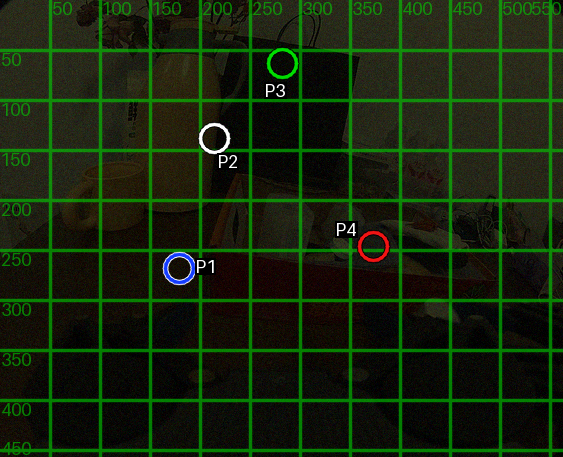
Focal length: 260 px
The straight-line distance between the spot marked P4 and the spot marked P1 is 8.5 inches.
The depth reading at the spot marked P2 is 15.9 inches.
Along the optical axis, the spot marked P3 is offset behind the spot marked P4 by 6.1 inches.
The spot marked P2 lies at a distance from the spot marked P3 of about 8.2 inches.
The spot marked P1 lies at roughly 11.0 inches from the camera.
